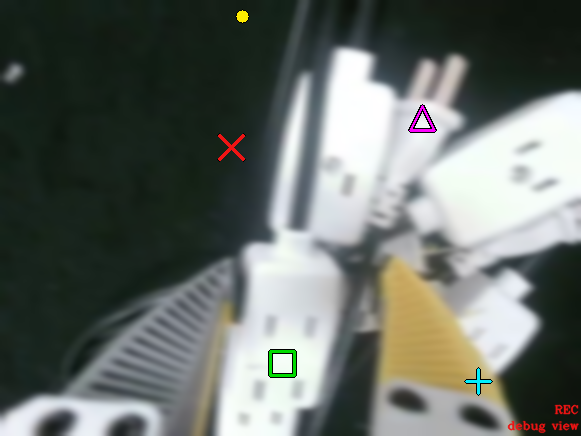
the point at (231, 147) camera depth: 131 millimetres
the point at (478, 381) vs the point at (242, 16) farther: the point at (242, 16)
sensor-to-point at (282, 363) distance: 128 millimetres
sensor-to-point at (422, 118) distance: 112 millimetres
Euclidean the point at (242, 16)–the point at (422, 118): 58 millimetres
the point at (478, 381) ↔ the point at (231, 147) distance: 91 millimetres
